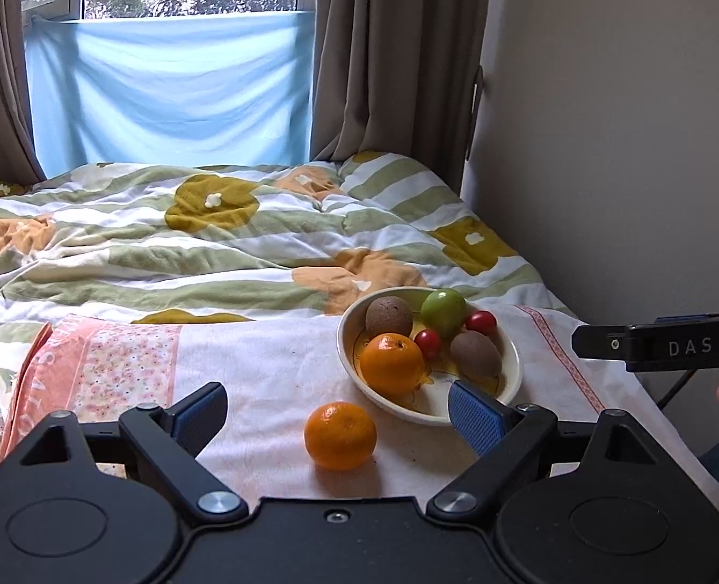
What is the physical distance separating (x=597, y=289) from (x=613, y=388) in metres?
0.668

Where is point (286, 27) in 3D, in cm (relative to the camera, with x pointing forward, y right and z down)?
(125.8, -26.2, -100.2)

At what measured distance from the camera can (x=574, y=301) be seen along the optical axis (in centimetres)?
106.2

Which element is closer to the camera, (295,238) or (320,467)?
(320,467)

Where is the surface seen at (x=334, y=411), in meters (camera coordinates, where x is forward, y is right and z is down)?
(0.316, -0.020, 0.097)

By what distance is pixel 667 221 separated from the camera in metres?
0.730

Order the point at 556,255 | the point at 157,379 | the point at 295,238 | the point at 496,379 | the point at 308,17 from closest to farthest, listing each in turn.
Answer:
the point at 157,379 < the point at 496,379 < the point at 295,238 < the point at 556,255 < the point at 308,17

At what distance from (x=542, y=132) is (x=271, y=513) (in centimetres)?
132.8

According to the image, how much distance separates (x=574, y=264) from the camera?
105.5 cm

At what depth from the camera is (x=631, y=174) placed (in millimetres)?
818

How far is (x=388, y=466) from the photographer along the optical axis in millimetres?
328

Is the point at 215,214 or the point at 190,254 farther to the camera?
the point at 215,214

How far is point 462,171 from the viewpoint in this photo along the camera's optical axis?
1549mm

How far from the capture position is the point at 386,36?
3.677ft

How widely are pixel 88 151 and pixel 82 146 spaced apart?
34 millimetres

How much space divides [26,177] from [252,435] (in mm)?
1553

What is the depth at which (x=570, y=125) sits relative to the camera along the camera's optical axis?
3.246 feet

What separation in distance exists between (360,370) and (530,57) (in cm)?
124.4

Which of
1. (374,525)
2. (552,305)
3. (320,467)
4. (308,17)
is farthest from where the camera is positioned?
(308,17)

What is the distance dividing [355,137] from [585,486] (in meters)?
1.372

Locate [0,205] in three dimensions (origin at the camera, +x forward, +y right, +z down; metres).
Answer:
(0.871, -1.140, -0.286)

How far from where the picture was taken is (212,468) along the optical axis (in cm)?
29.9

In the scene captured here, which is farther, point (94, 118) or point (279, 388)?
point (94, 118)
